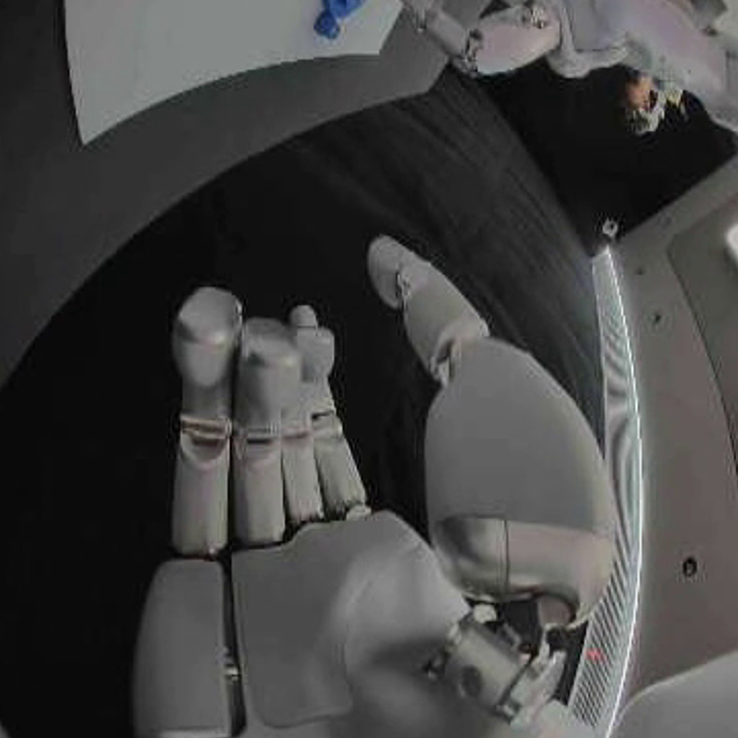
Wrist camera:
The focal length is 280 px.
Q1. I want the one farther from the camera, the spot at 218,97 or the spot at 263,124. Return JSON.
A1. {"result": "spot at 263,124"}

Q2. I want the one farther from the camera, the spot at 406,50 or the spot at 126,304. Return JSON.
A2. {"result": "spot at 406,50"}

Q3. I want the one farther from the camera, the spot at 314,68 or the spot at 214,140. Return JSON.
A3. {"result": "spot at 314,68"}

Q4. Tell me the distance from the camera to the spot at 230,124. Report lengths in inches. Return JSON.
A4. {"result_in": 8.5}

